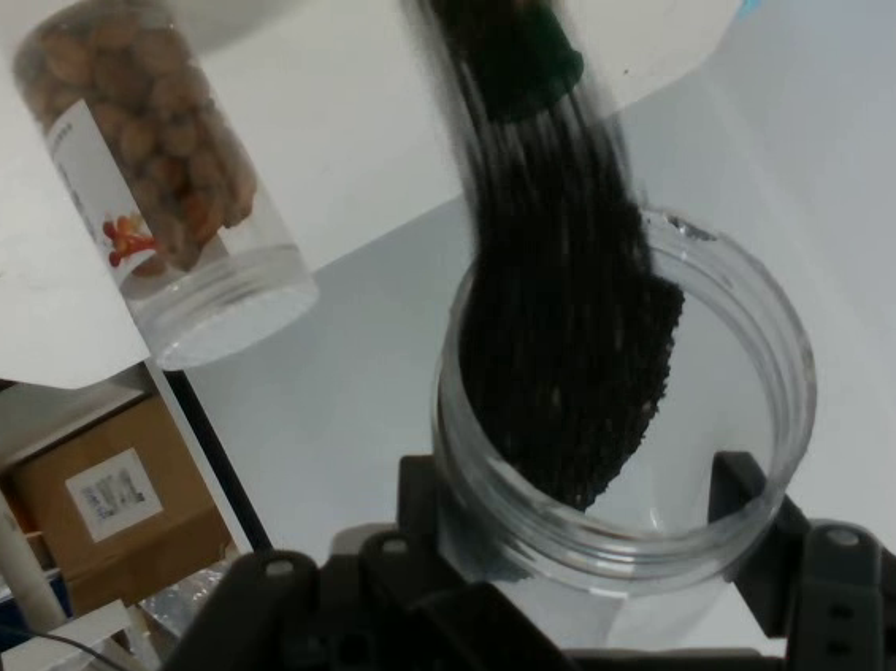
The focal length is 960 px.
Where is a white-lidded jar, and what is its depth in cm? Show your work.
Pixel: (175, 207)
Opposite edges: (73, 198), (223, 119)
Span in the image = √((223 - 73)² + (198 - 119)²) = 170 px
Real span ≈ 5.9 cm
Distance from the camera = focal length · real span / span in the image = 960 · 5.9 / 170 = 33.3 cm
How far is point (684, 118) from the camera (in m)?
1.088
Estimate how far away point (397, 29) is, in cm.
46.1
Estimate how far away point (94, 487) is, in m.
1.305
